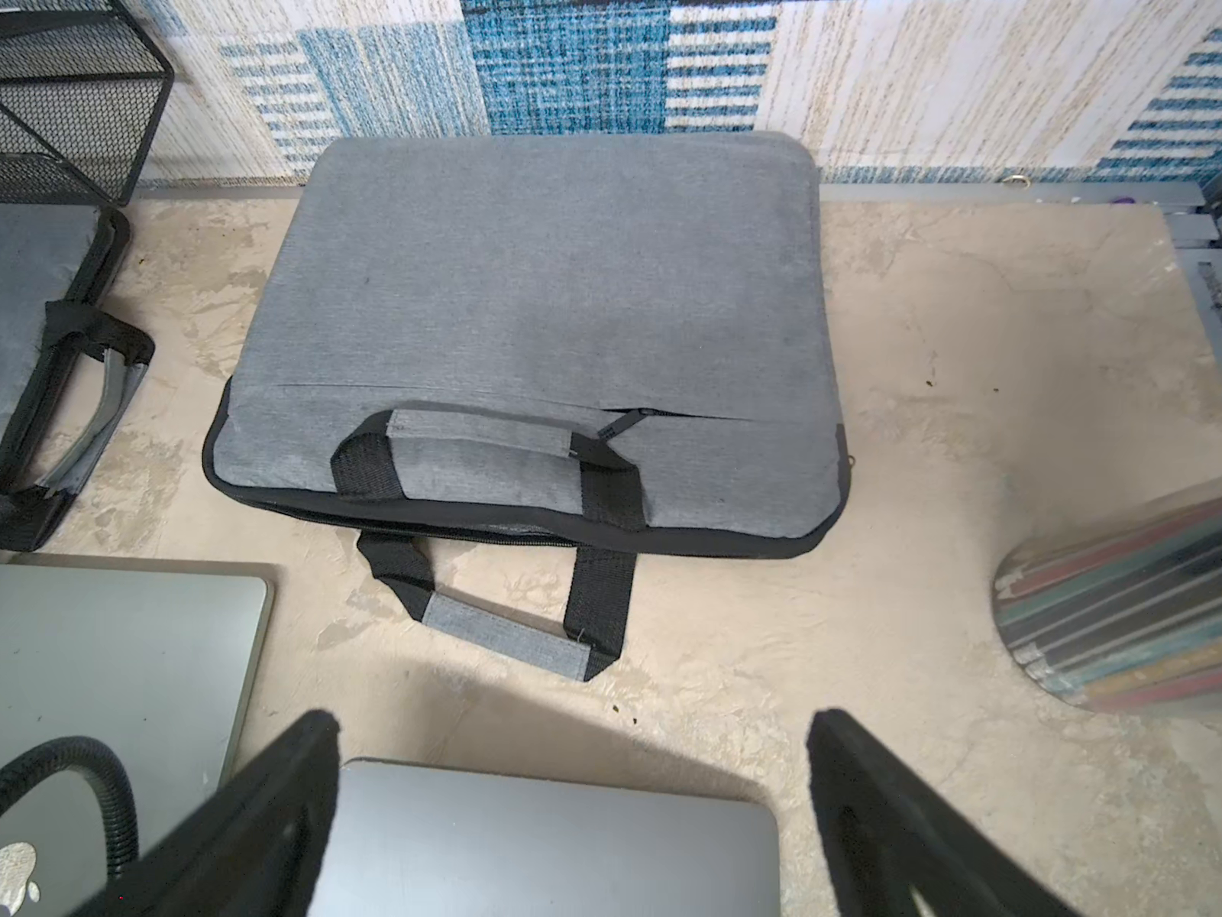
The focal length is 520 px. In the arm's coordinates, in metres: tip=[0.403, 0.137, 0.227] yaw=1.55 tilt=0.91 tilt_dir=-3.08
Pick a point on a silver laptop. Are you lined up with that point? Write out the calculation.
Silver laptop: pixel (117, 657)
Spot straight below the gripper: (615, 728)
Offset right in the image ≈ -0.309 m
Offset up in the image ≈ 0.033 m
Image right, in the arm's axes = (cos(yaw), sin(yaw)) = (cos(1.55), sin(1.55)) = (0.021, 1.000)
Image up, in the arm's axes = (-sin(yaw), cos(yaw)) = (-1.000, 0.021)
Move = offset right · image right + offset up · image up = -0.309 · (0.021, 1.000) + 0.033 · (-1.000, 0.021) = (-0.039, -0.308) m
Goal = tip + move = (0.403, 0.137) + (-0.039, -0.308) = (0.364, -0.171) m
Distance to move = √((-0.039)² + (-0.308)²) = 0.310 m
Lined up (within 0.02 m)? 0.310 ≥ 0.02, so no
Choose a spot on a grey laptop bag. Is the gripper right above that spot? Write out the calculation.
Grey laptop bag: pixel (539, 358)
Spot straight below the gripper: (615, 728)
Offset right in the image ≈ -0.043 m
Offset up in the image ≈ 0.204 m
Image right, in the arm's axes = (cos(yaw), sin(yaw)) = (cos(1.55), sin(1.55)) = (0.021, 1.000)
Image up, in the arm's axes = (-sin(yaw), cos(yaw)) = (-1.000, 0.021)
Move = offset right · image right + offset up · image up = -0.043 · (0.021, 1.000) + 0.204 · (-1.000, 0.021) = (-0.205, -0.039) m
Goal = tip + move = (0.403, 0.137) + (-0.205, -0.039) = (0.198, 0.098) m
Distance to move = √((-0.205)² + (-0.039)²) = 0.209 m
Lined up (within 0.02 m)? 0.209 ≥ 0.02, so no
